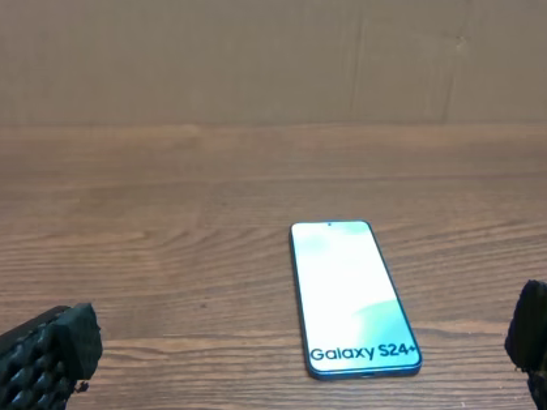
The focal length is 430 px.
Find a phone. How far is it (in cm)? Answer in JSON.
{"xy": [359, 340], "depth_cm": 29.0}
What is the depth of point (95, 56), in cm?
54.4
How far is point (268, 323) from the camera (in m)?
0.31
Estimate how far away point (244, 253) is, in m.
0.37
